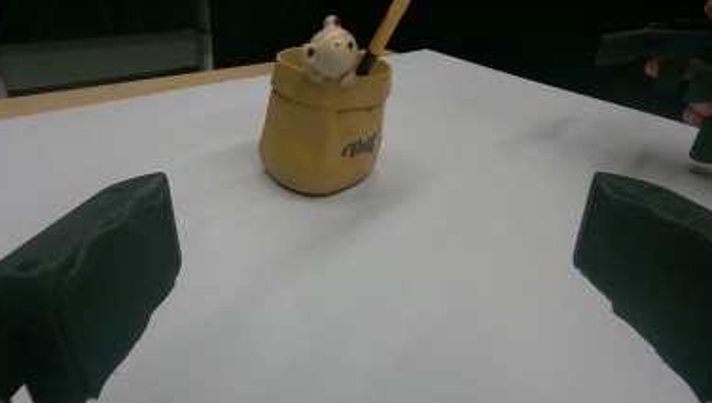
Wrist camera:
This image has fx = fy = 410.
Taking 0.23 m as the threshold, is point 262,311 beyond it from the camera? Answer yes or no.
No.
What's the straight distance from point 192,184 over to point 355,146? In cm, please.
They're about 10.9 cm apart.
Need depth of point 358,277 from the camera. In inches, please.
It's roughly 8.4 in from the lens.
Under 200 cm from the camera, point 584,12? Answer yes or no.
Yes.
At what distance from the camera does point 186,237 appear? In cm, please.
Approximately 22.1 cm.
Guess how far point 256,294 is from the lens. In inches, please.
Approximately 7.6 in.
